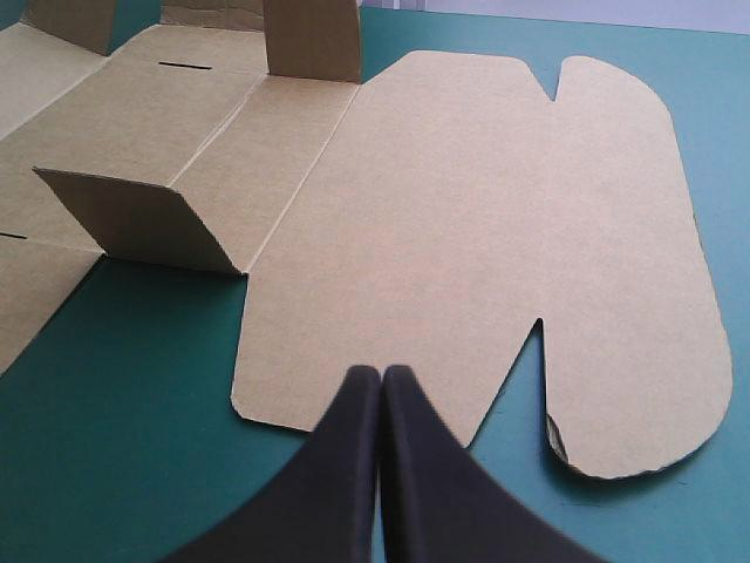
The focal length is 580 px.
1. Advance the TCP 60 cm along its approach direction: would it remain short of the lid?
nope
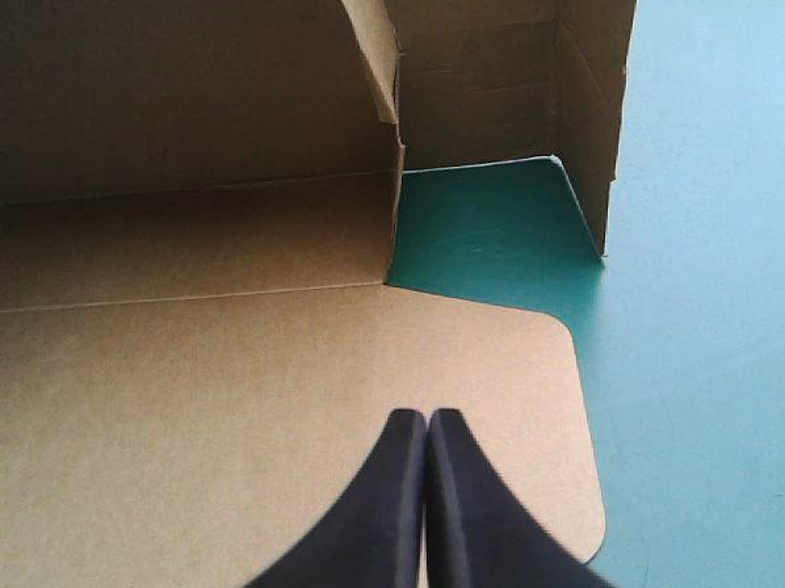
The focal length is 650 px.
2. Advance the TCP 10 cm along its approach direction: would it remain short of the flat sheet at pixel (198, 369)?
yep
